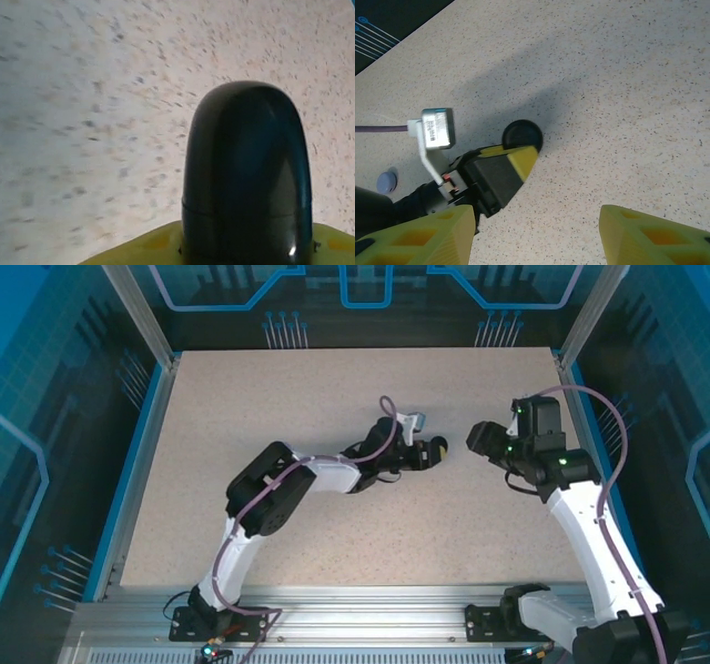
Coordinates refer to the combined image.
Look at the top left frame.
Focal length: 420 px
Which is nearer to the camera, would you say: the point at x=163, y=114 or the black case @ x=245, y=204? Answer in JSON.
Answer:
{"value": "black case @ x=245, y=204"}
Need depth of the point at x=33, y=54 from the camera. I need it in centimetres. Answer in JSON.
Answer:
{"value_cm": 15.3}
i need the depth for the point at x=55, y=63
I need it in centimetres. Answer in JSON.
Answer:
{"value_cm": 15.8}
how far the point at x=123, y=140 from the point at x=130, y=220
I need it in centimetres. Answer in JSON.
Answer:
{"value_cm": 3.0}
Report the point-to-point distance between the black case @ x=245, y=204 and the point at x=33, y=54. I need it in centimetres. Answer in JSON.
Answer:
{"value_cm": 11.6}
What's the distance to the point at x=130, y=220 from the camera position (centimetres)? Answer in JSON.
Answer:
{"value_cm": 16.2}
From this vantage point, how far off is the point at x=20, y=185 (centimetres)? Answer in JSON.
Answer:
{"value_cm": 13.9}
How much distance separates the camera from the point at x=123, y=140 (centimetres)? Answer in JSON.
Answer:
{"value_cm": 16.8}
